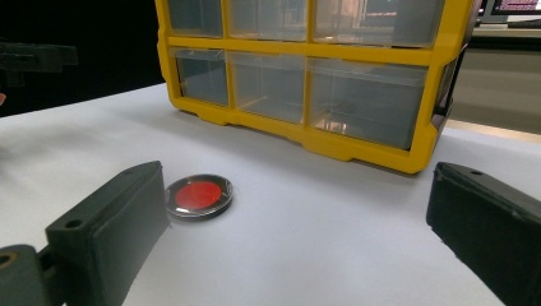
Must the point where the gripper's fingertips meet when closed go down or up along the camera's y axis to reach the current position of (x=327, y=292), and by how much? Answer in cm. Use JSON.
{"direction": "down", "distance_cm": 7.8}

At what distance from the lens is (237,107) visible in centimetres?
39.1

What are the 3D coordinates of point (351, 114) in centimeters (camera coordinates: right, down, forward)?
(8.8, -4.2, 29.9)

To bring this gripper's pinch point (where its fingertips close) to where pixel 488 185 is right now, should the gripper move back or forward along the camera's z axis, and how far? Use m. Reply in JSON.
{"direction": "back", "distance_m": 0.033}

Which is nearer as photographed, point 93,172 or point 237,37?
point 93,172

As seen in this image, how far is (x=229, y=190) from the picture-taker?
248 millimetres

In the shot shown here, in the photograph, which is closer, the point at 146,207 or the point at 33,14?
the point at 146,207

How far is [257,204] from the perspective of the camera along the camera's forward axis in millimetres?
244

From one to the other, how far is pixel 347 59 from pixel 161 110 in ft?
1.11

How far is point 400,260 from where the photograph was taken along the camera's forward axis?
0.610 ft

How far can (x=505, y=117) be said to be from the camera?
3.832 ft

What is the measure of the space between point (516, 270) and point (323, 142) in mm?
246

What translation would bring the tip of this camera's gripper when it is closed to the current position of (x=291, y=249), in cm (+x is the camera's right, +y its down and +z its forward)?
(0.6, 6.3, 8.6)

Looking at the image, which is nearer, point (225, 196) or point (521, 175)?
point (225, 196)

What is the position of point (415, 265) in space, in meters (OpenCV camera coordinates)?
(0.096, 0.075, 0.182)

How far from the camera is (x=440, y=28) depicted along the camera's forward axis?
0.21m

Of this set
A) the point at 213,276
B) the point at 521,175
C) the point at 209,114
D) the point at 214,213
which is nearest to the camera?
the point at 213,276

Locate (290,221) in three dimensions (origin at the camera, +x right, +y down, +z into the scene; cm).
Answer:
(1.6, 5.5, 22.4)

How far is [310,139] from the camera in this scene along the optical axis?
32.2cm

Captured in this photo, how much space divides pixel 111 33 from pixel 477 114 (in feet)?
4.89

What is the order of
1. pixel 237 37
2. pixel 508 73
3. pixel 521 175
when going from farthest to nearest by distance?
pixel 508 73 → pixel 237 37 → pixel 521 175

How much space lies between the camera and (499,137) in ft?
1.16

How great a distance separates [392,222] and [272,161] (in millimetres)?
140

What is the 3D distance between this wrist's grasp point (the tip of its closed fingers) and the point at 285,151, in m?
0.22

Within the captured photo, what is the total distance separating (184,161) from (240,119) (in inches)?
4.09

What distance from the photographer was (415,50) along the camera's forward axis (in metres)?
0.23
